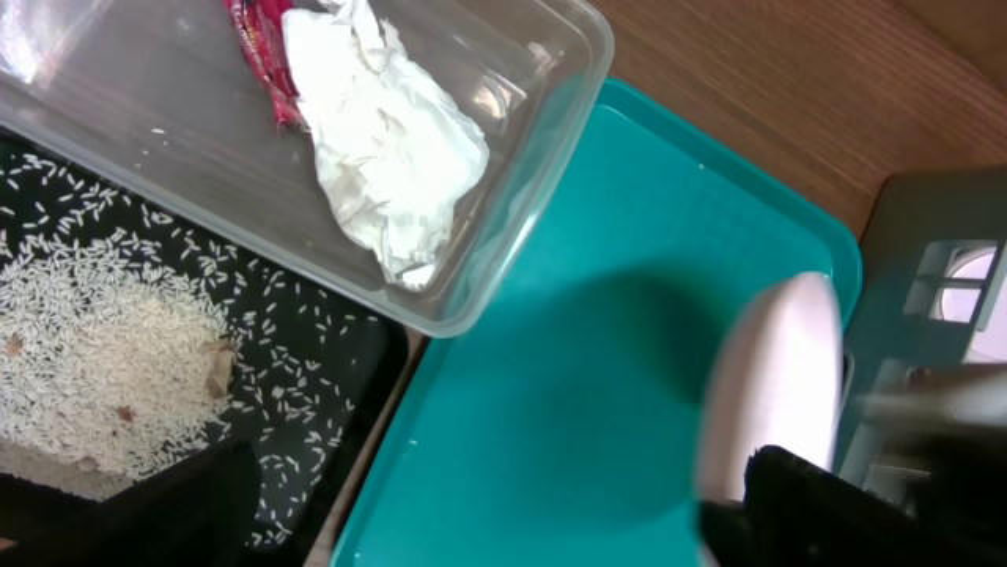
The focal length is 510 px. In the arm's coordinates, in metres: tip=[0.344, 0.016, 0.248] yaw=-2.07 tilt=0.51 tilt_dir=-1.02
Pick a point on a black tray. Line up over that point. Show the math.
Black tray: at (362, 353)
Going straight down, the gripper lands at: (401, 327)
Offset right in the picture ~ -0.025 m
Offset up in the picture ~ -0.017 m
Picture right, in the arm's axes = (cos(yaw), sin(yaw)) = (cos(-2.07), sin(-2.07)) = (-0.479, -0.878)
Picture up, in the arm's axes = (-sin(yaw), cos(yaw)) = (0.878, -0.479)
Move = offset right * picture right + offset up * picture up = -0.025 * (-0.479, -0.878) + (-0.017) * (0.878, -0.479) = (-0.003, 0.030) m
New position = tip + move = (0.344, 0.016) + (-0.003, 0.030) = (0.341, 0.046) m
Length of the move = sqrt((-0.003)**2 + 0.030**2) = 0.030 m
Lined up to begin with (within 0.02 m)? 0.030 >= 0.02, so no
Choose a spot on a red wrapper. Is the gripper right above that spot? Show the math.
Red wrapper: at (254, 37)
Going straight down, the gripper lands at: (401, 327)
Offset right in the picture ~ -0.082 m
Offset up in the picture ~ 0.161 m
Picture right, in the arm's axes = (cos(yaw), sin(yaw)) = (cos(-2.07), sin(-2.07)) = (-0.479, -0.878)
Picture up, in the arm's axes = (-sin(yaw), cos(yaw)) = (0.878, -0.479)
Move = offset right * picture right + offset up * picture up = -0.082 * (-0.479, -0.878) + 0.161 * (0.878, -0.479) = (0.181, -0.005) m
New position = tip + move = (0.344, 0.016) + (0.181, -0.005) = (0.525, 0.011) m
Length of the move = sqrt(0.181**2 + (-0.005)**2) = 0.181 m
Lined up (within 0.02 m)? 0.181 >= 0.02, so no
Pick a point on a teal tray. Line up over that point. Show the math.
Teal tray: at (532, 470)
Going straight down, the gripper lands at: (401, 327)
Offset right in the picture ~ 0.094 m
Offset up in the picture ~ -0.105 m
Picture right, in the arm's axes = (cos(yaw), sin(yaw)) = (cos(-2.07), sin(-2.07)) = (-0.479, -0.878)
Picture up, in the arm's axes = (-sin(yaw), cos(yaw)) = (0.878, -0.479)
Move = offset right * picture right + offset up * picture up = 0.094 * (-0.479, -0.878) + (-0.105) * (0.878, -0.479) = (-0.137, -0.032) m
New position = tip + move = (0.344, 0.016) + (-0.137, -0.032) = (0.207, -0.016) m
Length of the move = sqrt((-0.137)**2 + (-0.032)**2) = 0.141 m
Lined up to begin with (within 0.02 m)? 0.141 >= 0.02, so no
